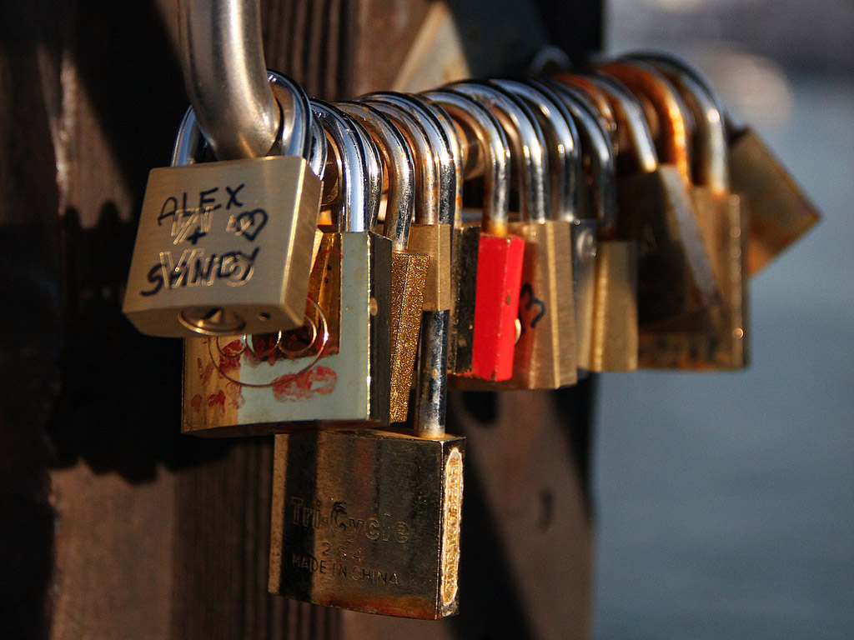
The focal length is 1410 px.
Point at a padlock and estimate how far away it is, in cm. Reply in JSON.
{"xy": [374, 507], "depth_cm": 29.9}
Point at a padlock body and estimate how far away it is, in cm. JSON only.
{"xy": [282, 377], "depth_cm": 27.2}
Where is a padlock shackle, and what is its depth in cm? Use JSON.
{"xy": [595, 153], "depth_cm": 36.7}
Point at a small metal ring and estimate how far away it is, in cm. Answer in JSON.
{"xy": [292, 375], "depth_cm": 27.1}
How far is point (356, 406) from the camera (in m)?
0.266
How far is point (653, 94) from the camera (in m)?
0.412
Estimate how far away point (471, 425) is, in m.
0.467
